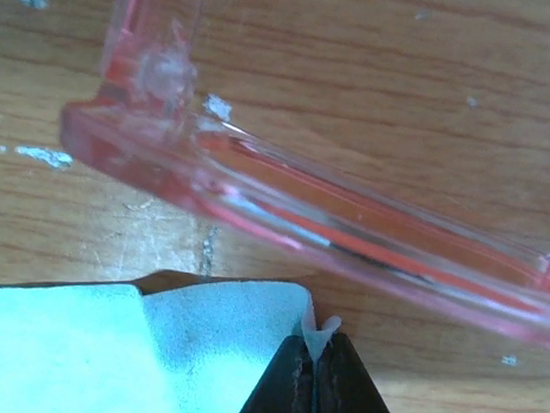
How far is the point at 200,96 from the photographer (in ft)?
0.262

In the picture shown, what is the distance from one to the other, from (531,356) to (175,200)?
7.7 cm

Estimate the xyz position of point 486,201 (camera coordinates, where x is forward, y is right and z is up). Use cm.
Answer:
(7.9, 3.7, 0.1)

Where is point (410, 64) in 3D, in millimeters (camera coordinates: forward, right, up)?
(72, 22, 23)

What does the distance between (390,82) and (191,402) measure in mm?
81

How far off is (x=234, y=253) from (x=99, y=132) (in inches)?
1.29

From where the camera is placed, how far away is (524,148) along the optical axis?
0.244 feet

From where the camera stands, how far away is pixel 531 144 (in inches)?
2.91

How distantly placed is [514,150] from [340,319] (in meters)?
0.046

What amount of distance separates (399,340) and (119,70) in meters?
0.073

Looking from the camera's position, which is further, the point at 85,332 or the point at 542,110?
the point at 85,332

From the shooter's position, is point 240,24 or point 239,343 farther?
point 239,343

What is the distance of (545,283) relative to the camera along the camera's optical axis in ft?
0.266

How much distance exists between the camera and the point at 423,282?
0.086 metres

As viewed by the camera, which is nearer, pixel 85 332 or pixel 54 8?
pixel 54 8

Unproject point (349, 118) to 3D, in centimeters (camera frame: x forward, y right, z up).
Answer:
(7.7, 1.3, 1.5)

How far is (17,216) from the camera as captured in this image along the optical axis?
3.72 inches

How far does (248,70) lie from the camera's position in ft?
0.252

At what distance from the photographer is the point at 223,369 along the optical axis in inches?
3.98

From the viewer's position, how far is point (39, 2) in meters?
0.078

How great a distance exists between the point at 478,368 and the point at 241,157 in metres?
0.064
